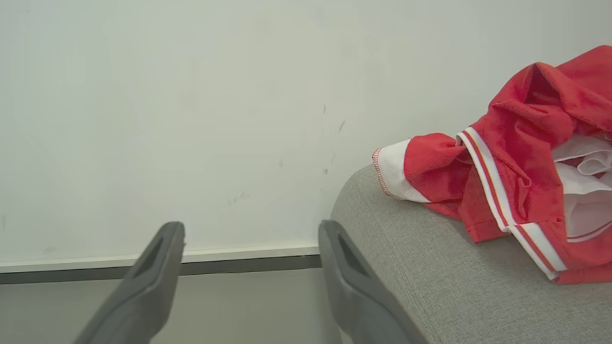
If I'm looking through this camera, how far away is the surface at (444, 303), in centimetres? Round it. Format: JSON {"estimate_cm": 29}
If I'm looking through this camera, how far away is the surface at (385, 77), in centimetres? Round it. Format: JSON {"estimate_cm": 65}
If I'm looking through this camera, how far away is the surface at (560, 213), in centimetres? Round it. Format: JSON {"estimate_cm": 27}
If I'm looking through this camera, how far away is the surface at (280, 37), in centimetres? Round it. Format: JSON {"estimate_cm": 61}
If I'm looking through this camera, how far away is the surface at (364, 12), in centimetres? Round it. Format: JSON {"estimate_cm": 60}
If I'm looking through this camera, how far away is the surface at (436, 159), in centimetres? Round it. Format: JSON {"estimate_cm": 35}
